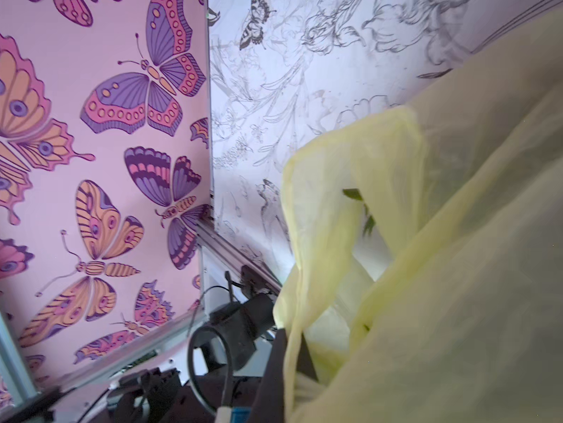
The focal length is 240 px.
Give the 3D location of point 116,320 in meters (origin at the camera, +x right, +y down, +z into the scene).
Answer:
(-0.402, 0.248, 0.596)

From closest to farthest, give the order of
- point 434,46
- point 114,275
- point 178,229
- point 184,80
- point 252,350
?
point 434,46, point 252,350, point 184,80, point 114,275, point 178,229

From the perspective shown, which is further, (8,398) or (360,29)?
(8,398)

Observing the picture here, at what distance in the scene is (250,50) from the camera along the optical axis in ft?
1.237

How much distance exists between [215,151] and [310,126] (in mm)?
264

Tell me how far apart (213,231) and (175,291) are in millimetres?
225

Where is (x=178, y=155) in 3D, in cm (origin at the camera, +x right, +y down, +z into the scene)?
(-24.4, -12.4, 56.9)

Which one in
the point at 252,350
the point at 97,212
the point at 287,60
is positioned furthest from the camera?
the point at 97,212

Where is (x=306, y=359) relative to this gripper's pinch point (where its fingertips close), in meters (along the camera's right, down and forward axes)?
(0.005, -0.005, -0.019)

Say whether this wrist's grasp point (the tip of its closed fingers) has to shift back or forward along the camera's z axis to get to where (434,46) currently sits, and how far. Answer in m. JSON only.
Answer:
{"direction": "forward", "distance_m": 0.112}

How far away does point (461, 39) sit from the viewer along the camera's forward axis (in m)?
0.194

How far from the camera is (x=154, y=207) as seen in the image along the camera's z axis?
56.8 centimetres

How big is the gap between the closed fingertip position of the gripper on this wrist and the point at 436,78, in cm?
24.5

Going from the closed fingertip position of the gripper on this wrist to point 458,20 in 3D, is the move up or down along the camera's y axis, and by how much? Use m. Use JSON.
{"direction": "up", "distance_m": 0.199}

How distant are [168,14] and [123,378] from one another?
562mm

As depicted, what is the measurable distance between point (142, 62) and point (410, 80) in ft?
1.580

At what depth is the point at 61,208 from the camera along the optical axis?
0.449 metres

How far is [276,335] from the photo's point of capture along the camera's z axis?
0.293 feet

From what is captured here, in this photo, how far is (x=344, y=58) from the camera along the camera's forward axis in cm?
27.0

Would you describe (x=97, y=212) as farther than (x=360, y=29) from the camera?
Yes

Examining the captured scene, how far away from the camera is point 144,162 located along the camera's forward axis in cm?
52.1

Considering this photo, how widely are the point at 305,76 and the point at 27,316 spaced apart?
2.114 ft

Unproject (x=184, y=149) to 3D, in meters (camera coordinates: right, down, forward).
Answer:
(-0.231, -0.138, 0.574)

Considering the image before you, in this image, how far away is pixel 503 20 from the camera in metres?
0.175

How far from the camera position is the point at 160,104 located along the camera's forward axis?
50.6cm

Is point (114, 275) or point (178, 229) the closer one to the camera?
point (114, 275)

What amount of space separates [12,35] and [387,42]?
0.512 m
